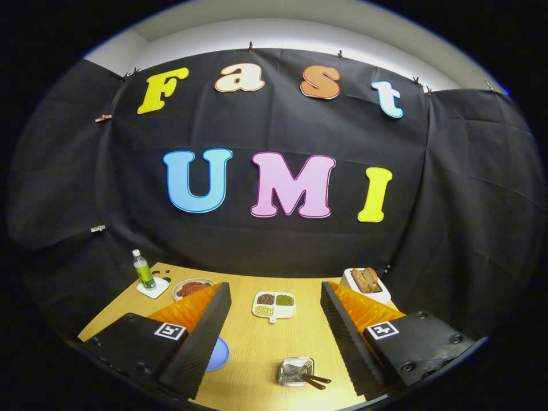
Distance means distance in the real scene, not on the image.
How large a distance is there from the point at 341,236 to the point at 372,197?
0.277 m

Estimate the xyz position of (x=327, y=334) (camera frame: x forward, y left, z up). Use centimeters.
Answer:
(44.8, -17.0, -47.4)

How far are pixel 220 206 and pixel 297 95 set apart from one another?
751 mm

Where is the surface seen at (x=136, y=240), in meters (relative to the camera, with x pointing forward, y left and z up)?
(0.892, 0.833, -0.231)

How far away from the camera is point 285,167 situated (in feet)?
2.719

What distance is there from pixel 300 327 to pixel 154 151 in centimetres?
113.1

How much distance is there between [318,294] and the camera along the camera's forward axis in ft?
2.249

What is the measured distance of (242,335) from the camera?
0.452 meters

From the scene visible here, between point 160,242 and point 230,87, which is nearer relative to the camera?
point 230,87

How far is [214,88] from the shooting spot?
77.9 cm

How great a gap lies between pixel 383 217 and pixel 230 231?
31.27 inches

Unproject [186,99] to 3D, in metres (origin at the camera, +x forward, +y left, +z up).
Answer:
(0.786, 0.479, 0.670)

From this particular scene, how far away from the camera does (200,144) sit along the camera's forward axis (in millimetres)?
819

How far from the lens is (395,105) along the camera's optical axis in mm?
782

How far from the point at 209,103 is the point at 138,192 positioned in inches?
26.50

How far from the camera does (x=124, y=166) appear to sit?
828 mm

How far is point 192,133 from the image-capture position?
2.666ft

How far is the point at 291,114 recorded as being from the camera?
802 mm

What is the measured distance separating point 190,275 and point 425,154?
5.059 feet
